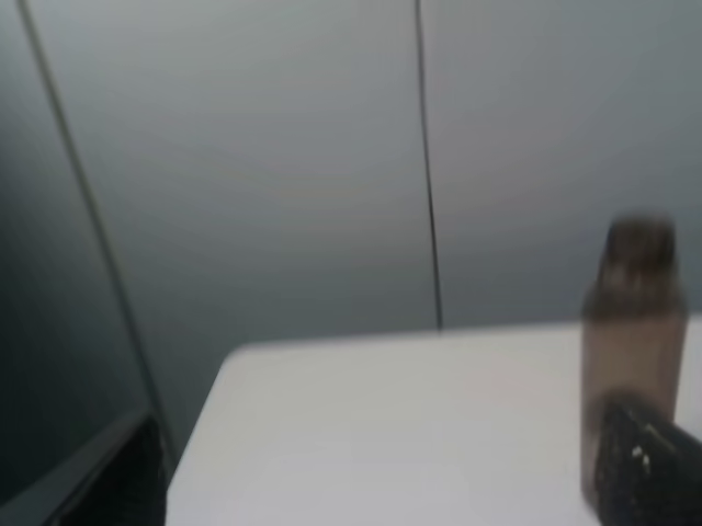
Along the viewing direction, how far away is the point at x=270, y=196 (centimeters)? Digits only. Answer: 82.9
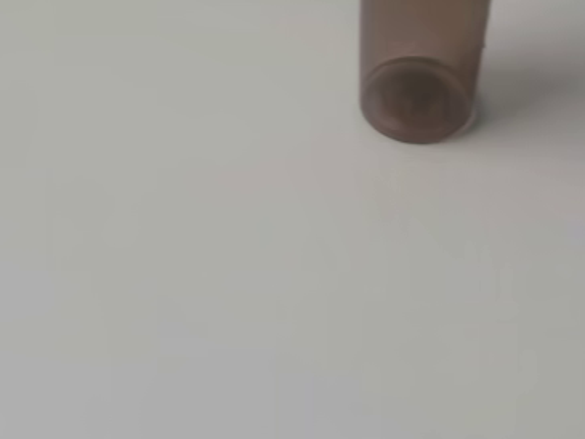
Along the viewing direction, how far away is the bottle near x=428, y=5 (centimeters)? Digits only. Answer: 40.4
